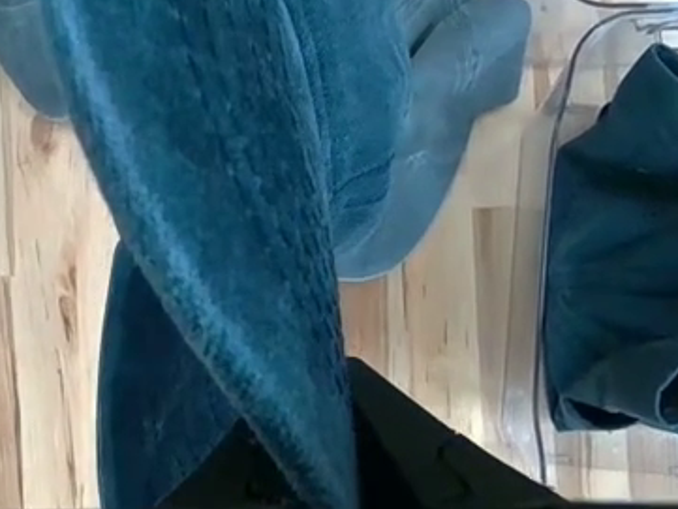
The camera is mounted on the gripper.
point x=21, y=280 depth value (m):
0.399
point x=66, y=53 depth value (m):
0.062
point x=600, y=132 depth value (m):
0.347
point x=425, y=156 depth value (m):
0.383
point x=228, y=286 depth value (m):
0.072
